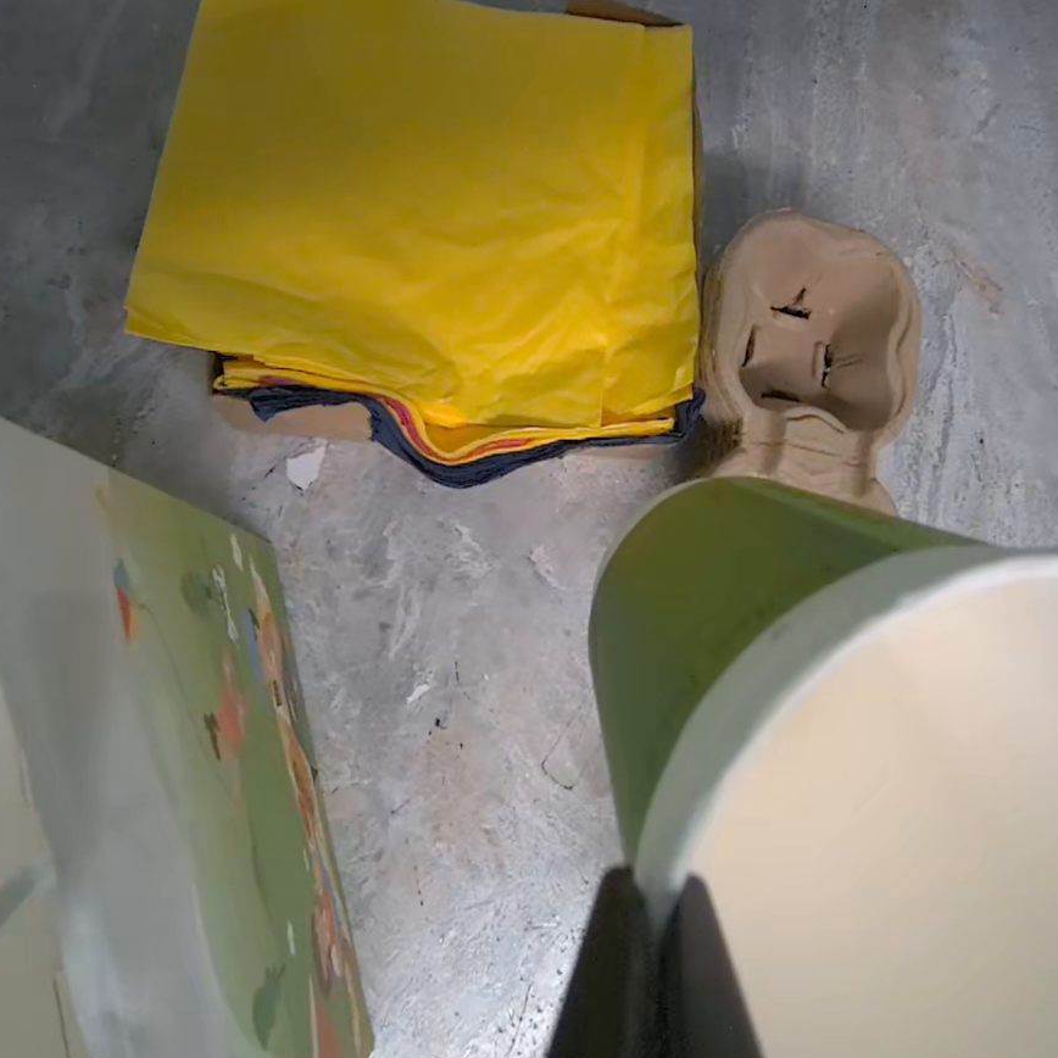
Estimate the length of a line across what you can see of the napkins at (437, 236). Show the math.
Real size ≈ 21.1 cm
Edges: (376, 438), (507, 11)
Size in the image = √((507 − 376)² + (438 − 11)²) = 447 px
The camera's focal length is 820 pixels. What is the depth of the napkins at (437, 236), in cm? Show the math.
Depth = focal length × real size / size in the image = 820 × 21.1 / 447 = 38.7 cm
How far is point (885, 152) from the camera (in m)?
0.512
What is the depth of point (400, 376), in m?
0.352
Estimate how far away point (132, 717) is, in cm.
16.0
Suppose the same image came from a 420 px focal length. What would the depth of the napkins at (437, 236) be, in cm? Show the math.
Depth = focal length × real size / size in the image = 420 × 21.1 / 447 = 19.8 cm
